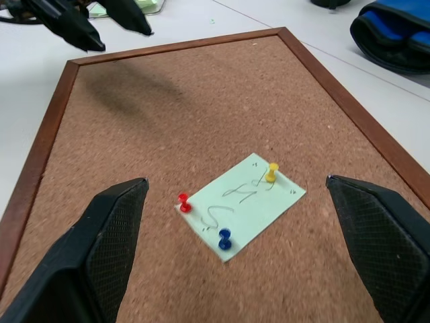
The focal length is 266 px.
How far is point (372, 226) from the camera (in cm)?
7.5
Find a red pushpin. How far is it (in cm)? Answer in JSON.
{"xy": [182, 201], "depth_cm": 17.4}
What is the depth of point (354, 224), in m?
0.084
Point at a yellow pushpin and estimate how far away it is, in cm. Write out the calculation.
Location: (272, 172)
Opposite edges: (268, 183), (275, 162)
Apparent size = √((275 - 268)² + (183 - 162)²) = 22 px
Physical size ≈ 1.6 cm
Distance from the camera = focal length · physical size / apparent size = 266 · 1.6 / 22 = 19.3 cm
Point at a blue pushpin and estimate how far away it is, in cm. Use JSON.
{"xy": [225, 237], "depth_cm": 15.1}
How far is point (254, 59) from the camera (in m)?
0.308
